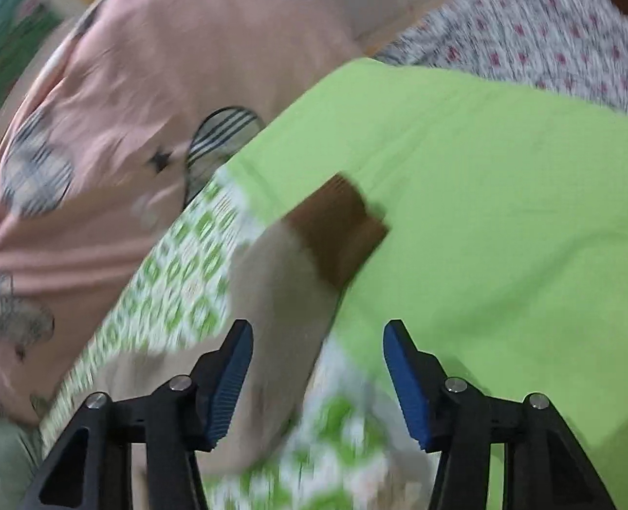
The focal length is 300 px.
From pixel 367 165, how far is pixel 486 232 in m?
0.135

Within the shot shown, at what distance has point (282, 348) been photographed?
17.9 centimetres

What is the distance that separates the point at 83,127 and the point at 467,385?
0.587m

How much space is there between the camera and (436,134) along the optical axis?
234 mm

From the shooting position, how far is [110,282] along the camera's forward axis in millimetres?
454

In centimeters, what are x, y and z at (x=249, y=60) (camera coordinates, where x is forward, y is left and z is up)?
(40.6, 10.5, 31.7)

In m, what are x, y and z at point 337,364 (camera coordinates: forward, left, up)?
(0.173, -0.014, -0.067)

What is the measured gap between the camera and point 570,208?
129mm

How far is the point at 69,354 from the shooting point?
466mm

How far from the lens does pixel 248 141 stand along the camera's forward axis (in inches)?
17.72

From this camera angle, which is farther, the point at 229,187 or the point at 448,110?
the point at 229,187

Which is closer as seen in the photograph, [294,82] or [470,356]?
[470,356]

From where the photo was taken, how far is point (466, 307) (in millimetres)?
146

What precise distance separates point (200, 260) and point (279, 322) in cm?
21.6

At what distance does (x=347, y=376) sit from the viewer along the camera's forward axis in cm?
16.5

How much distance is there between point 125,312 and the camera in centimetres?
44.1

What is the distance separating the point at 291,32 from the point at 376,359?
0.508 meters

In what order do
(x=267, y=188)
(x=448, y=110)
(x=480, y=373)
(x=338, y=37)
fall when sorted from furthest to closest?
(x=338, y=37) > (x=267, y=188) > (x=448, y=110) > (x=480, y=373)

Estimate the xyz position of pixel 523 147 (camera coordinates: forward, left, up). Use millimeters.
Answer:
(173, -157, 80)

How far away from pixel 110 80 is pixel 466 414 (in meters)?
0.575

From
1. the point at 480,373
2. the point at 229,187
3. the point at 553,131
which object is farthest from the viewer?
the point at 229,187

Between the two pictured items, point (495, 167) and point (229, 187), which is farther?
point (229, 187)

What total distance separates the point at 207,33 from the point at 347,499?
588 millimetres
